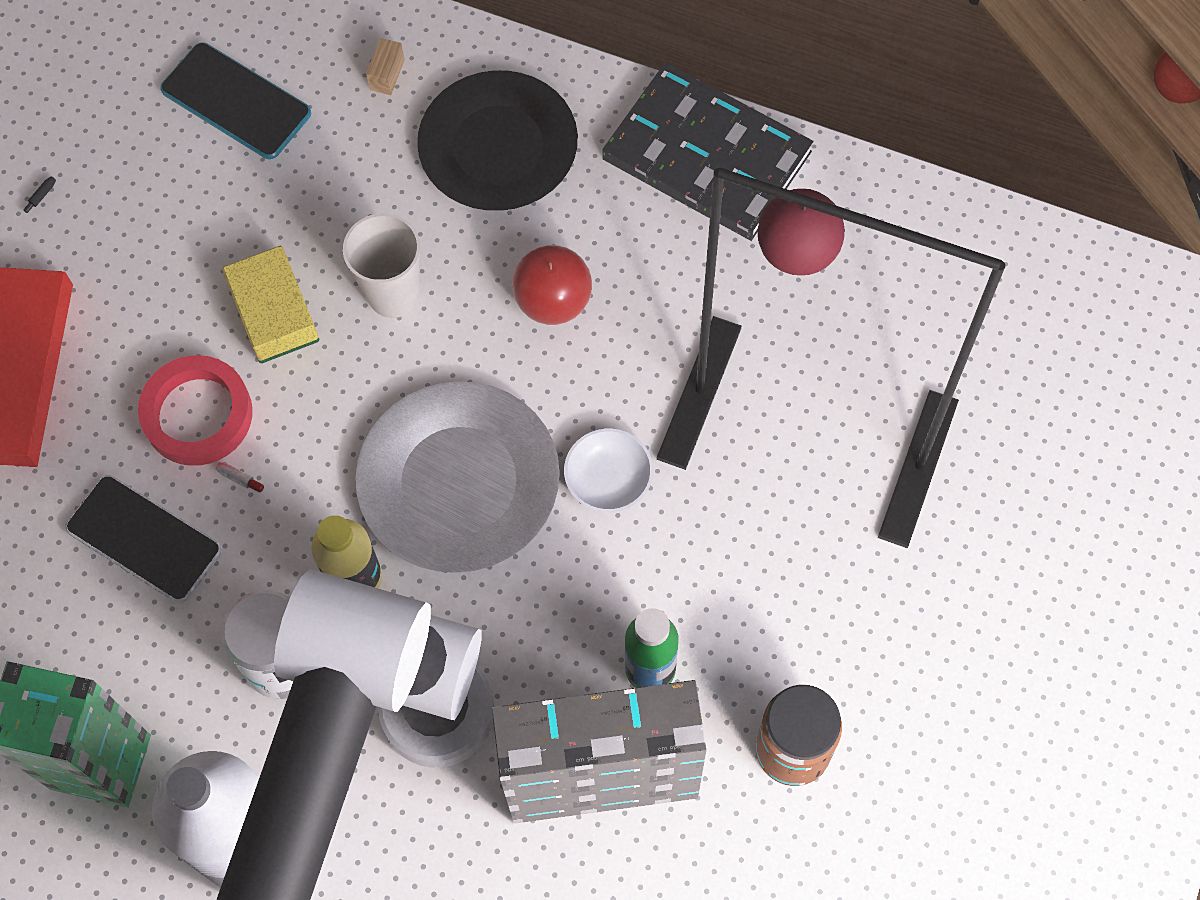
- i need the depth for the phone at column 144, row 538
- 1.82 m.
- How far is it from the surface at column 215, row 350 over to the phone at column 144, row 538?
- 0.21 m.
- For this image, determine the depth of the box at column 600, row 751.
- 1.54 m.
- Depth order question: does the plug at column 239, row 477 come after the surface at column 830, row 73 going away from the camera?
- No.
